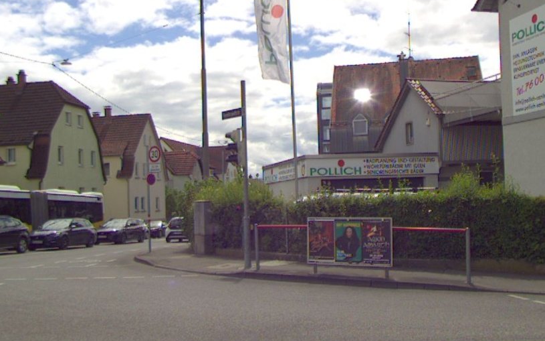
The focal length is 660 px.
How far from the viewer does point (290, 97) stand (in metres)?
26.0

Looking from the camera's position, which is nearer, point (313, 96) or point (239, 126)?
point (239, 126)

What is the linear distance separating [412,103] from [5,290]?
2070cm

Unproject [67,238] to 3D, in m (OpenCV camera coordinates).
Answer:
(-9.60, 3.07, 30.85)

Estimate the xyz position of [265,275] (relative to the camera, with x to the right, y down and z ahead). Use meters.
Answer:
(-0.16, 2.10, 13.77)

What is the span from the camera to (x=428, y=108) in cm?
2693

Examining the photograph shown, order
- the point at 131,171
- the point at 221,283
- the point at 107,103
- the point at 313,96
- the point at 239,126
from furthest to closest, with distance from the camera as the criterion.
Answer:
the point at 107,103 → the point at 131,171 → the point at 313,96 → the point at 239,126 → the point at 221,283

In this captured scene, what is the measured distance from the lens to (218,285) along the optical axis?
1180cm

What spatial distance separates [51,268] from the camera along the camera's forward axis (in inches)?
628

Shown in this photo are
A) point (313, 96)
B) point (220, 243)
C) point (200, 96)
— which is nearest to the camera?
point (220, 243)

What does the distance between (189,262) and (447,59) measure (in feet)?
145

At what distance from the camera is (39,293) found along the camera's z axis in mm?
10947

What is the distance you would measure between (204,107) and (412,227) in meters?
16.5

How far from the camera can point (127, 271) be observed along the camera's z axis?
14.8 metres

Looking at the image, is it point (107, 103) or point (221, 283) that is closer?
point (221, 283)

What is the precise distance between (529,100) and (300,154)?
28.3 feet

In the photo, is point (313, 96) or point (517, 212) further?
point (313, 96)

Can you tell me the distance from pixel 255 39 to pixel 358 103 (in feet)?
93.3

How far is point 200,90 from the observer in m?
29.2

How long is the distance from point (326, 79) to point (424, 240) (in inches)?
1740

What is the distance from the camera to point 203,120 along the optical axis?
95.8 ft

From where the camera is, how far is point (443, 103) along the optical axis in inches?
1035

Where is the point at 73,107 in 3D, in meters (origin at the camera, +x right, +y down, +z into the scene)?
(-15.18, -4.61, 50.17)
